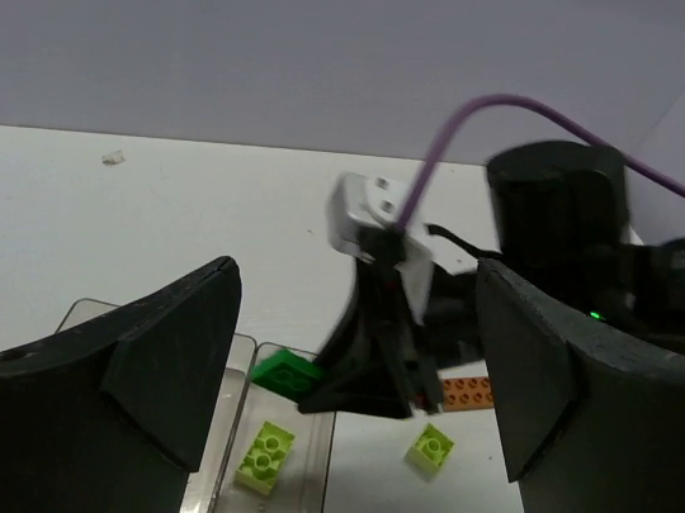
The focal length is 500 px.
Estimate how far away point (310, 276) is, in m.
0.588
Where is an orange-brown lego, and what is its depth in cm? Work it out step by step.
Position in the image: (466, 393)
Endpoints: (467, 377), (469, 409)
Apparent size = √((469 - 467)² + (409 - 377)²) = 32 px
Real size ≈ 3.2 cm
Distance = focal length · real size / apparent size = 500 · 3.2 / 32 = 50.0 cm
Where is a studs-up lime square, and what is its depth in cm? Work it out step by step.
Position in the image: (258, 474)
Endpoints: (249, 449), (280, 465)
Apparent size = √((280 - 249)² + (465 - 449)²) = 35 px
Real size ≈ 3.0 cm
Distance = focal length · real size / apparent size = 500 · 3.0 / 35 = 42.9 cm
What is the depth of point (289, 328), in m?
0.530
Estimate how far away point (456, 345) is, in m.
0.290
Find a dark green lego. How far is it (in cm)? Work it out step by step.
Position in the image: (286, 374)
Endpoints: (261, 362), (313, 388)
Apparent size = √((313 - 261)² + (388 - 362)²) = 58 px
Real size ≈ 3.9 cm
Distance = focal length · real size / apparent size = 500 · 3.9 / 58 = 33.6 cm
